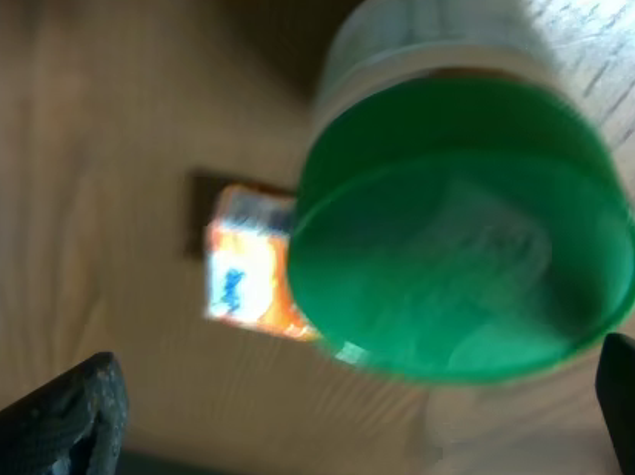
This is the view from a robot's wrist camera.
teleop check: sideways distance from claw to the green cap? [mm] Right by 21 mm.
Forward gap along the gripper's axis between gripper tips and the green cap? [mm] Roughly 7 mm.
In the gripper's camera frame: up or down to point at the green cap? Up.
